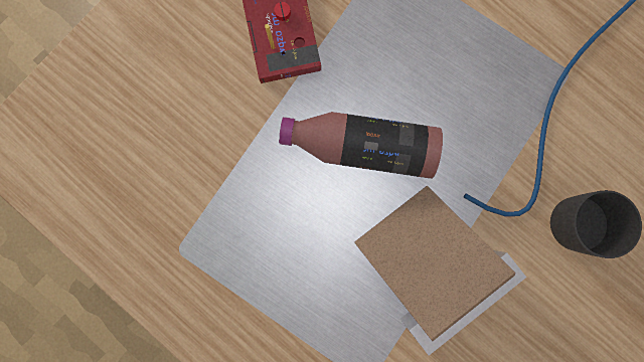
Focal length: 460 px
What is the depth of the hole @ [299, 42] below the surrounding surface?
0.2 inches.
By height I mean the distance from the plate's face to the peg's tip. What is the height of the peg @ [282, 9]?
0.4 inches.
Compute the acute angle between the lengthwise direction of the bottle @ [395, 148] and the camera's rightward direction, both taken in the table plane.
8°.
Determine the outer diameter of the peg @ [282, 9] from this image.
0.7 inches.
